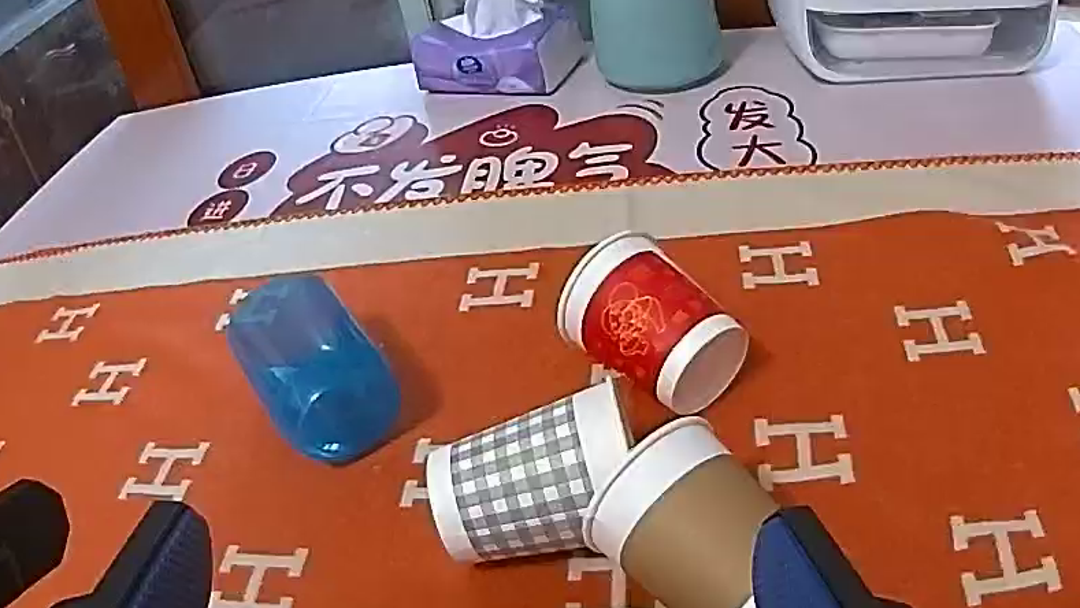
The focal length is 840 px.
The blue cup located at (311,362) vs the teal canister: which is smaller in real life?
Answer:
the blue cup
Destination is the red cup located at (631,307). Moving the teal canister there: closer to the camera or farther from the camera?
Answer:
closer
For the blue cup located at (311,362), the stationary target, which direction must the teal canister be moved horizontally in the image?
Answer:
left
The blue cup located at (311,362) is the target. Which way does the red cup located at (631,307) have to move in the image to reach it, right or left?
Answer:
left
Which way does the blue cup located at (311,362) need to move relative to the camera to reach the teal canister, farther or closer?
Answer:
farther
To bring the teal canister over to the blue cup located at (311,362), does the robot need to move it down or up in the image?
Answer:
down
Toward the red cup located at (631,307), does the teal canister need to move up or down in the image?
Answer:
down
